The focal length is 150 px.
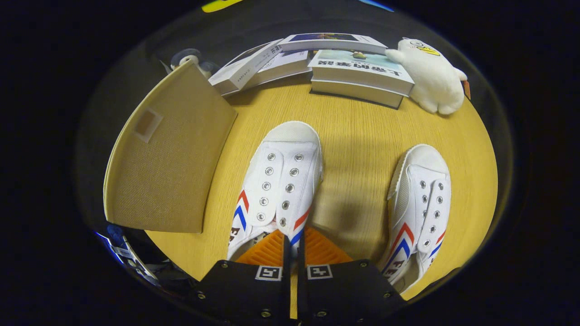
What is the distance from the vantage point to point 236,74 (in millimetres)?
206

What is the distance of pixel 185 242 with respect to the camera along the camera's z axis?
20.4cm

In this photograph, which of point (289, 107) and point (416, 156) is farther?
point (289, 107)

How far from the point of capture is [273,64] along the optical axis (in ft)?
0.782

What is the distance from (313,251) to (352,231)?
3.34 inches

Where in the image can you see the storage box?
(165, 154)

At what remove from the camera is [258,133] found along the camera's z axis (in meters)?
0.250

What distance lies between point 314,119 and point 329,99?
62mm

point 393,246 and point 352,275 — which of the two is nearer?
point 352,275

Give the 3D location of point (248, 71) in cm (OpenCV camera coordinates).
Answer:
(-9.2, -22.6, 22.8)

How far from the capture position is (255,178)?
0.495 ft

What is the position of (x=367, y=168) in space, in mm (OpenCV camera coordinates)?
(97, 0, 181)

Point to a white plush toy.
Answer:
(432, 77)

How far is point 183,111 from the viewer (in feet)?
0.491

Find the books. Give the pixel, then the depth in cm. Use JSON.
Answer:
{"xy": [358, 72], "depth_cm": 16.2}

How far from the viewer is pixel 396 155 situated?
0.575 ft

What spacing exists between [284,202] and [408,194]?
0.403ft

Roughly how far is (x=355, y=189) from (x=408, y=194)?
0.231 feet

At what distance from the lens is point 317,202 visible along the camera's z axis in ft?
0.594

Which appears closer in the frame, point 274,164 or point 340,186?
point 274,164
